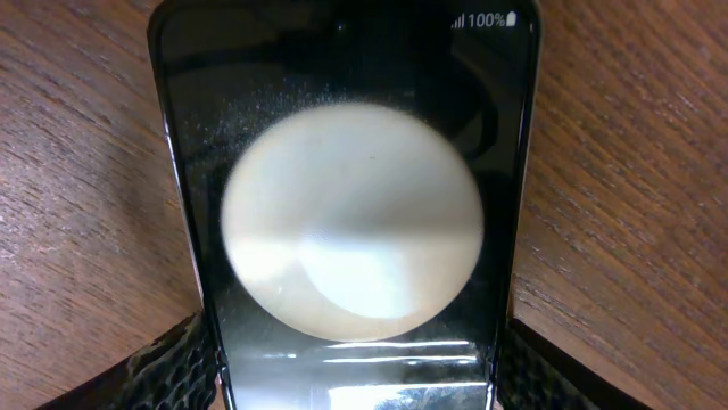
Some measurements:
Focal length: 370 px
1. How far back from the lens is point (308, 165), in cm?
It's roughly 7.5cm from the lens.
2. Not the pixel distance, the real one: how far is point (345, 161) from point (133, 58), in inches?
Approximately 2.0in.
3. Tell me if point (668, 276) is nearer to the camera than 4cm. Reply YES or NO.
NO
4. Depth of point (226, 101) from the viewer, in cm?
Looks like 7.5cm.
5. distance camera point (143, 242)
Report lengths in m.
Estimated at 0.093m.
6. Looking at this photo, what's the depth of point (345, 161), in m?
The camera is 0.075m from point (345, 161).
